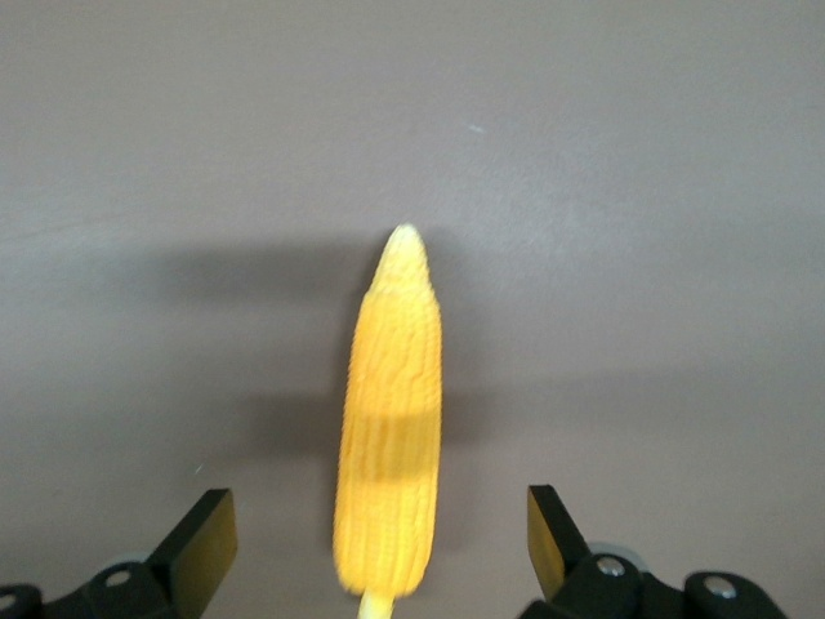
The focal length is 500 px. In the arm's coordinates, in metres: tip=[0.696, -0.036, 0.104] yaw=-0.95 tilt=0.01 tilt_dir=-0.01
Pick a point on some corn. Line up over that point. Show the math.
Corn: pixel (391, 437)
Going straight down, the gripper lands at: (390, 429)
Gap right in the image ≈ 0.001 m
Gap up in the image ≈ -0.004 m
Image right, in the arm's axes = (cos(yaw), sin(yaw)) = (cos(-0.95), sin(-0.95)) = (0.582, -0.813)
Image up, in the arm's axes = (-sin(yaw), cos(yaw)) = (0.813, 0.582)
Move = gap right × image right + gap up × image up = 0.001 × (0.582, -0.813) + (-0.004) × (0.813, 0.582) = (-0.003, -0.003) m
Goal = tip + move = (0.696, -0.036) + (-0.003, -0.003) = (0.693, -0.039) m
Length of the move = √((-0.003)² + (-0.003)²) = 0.004 m
Lined up to begin with (within 0.02 m)? 0.004 < 0.02, so yes
